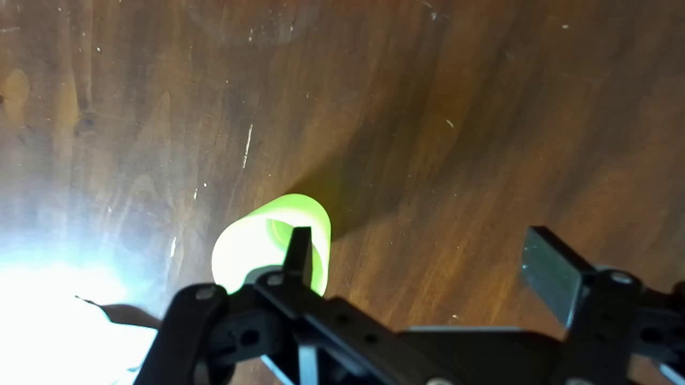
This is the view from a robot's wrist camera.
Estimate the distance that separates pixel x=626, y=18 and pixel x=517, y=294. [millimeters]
Close to 219 mm.
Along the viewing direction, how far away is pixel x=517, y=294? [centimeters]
About 33.1 cm from the camera.
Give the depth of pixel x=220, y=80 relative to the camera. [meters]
It's 0.308 m away.
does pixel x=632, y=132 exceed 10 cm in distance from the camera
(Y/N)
Y
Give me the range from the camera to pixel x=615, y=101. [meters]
Somewhere near 0.281 m.
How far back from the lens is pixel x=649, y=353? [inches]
The camera is 4.5 in from pixel x=649, y=353.
